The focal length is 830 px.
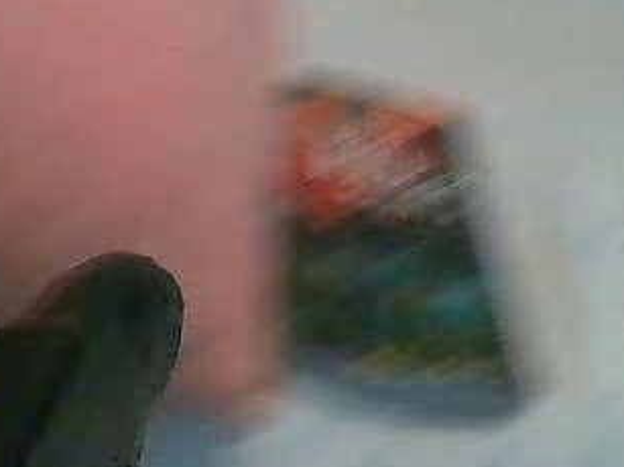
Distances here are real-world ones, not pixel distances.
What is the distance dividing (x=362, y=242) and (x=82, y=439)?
29.2 cm

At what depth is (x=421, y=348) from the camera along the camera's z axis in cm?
33.8

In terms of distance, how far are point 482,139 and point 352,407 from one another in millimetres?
216

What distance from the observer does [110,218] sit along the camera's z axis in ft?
0.70

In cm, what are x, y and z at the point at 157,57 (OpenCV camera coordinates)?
(-4.2, -4.8, 22.9)

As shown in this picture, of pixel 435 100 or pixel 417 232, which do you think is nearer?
pixel 417 232

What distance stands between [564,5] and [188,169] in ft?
2.07

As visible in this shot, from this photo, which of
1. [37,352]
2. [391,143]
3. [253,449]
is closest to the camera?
[37,352]

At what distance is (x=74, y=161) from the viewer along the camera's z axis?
0.688ft

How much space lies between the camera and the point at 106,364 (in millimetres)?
79

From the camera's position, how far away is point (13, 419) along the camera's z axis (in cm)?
6.7

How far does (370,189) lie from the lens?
0.39 meters

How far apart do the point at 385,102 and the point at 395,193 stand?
75 millimetres

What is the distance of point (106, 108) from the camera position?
8.48 inches

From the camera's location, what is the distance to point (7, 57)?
0.20 m

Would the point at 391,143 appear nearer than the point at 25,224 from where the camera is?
No

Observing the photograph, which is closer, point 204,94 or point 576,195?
point 204,94

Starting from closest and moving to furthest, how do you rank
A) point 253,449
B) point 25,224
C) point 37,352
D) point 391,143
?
point 37,352
point 25,224
point 253,449
point 391,143

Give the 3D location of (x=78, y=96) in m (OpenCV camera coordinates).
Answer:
(-0.059, -0.035, 0.212)

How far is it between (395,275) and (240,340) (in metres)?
0.13

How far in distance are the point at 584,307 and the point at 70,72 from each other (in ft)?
0.91

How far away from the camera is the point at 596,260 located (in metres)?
0.43

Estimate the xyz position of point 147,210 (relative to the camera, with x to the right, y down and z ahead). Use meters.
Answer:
(-0.043, -0.006, 0.219)
